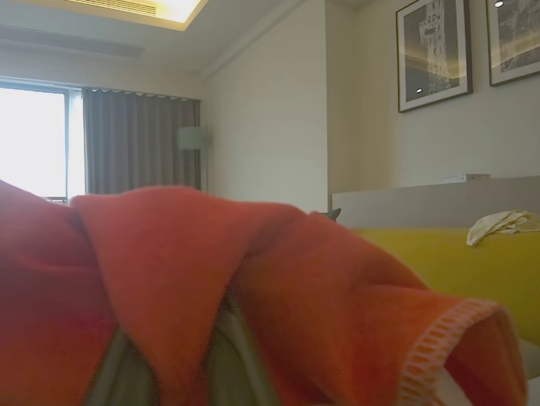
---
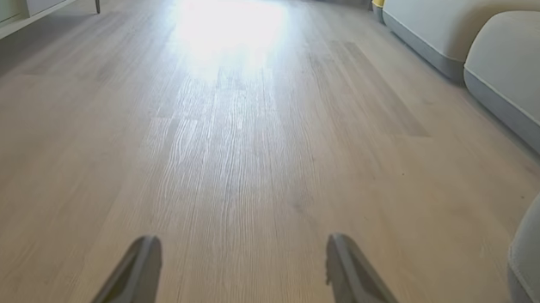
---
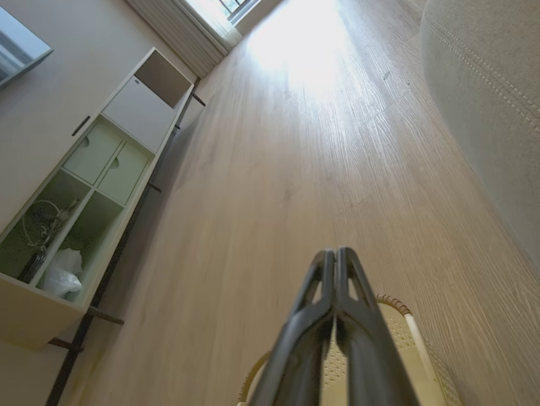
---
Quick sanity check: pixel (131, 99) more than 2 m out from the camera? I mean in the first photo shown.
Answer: yep
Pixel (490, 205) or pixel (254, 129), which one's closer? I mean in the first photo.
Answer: pixel (490, 205)
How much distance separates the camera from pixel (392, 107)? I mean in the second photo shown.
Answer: 1.53 m
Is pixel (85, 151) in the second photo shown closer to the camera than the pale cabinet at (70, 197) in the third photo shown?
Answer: yep
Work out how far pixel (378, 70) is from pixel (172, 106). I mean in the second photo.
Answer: 0.97 m
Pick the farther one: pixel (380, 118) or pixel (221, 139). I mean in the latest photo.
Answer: pixel (221, 139)
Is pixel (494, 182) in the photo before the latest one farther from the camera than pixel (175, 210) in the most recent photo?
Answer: nope
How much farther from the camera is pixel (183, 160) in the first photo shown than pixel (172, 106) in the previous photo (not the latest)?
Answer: 2.28 m
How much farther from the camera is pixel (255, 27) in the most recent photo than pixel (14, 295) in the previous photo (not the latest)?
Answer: 2.47 m
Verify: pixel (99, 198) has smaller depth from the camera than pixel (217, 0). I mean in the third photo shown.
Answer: yep
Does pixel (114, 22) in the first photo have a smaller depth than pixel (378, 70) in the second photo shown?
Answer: nope
